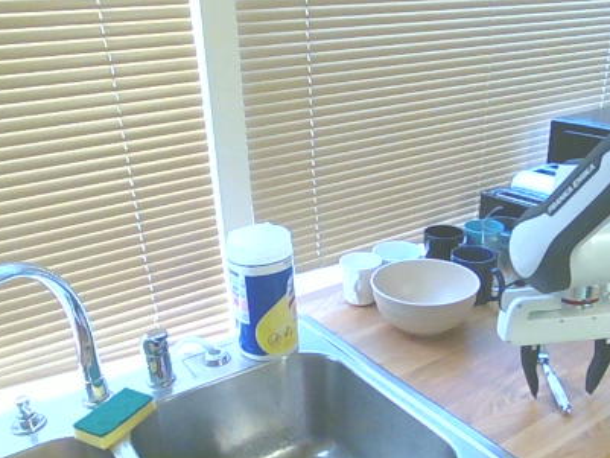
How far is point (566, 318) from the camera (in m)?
0.821
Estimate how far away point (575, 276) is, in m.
0.663
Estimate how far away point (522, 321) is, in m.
0.820
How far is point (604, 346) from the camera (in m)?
0.847
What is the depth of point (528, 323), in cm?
82.2
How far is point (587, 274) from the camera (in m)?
0.664
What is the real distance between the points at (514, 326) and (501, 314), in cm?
2.4
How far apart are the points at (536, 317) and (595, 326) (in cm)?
8.4
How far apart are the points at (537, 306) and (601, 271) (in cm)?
15.6
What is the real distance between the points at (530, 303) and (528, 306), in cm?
0.5
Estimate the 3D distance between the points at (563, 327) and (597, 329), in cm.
4.7
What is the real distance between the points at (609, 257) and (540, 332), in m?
0.198
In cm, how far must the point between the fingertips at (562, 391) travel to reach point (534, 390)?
4.9
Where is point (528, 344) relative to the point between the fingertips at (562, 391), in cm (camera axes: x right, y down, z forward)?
-6.7, -7.5, -4.5
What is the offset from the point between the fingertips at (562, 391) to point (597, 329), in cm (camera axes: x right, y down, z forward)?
2.1, -9.7, -6.0
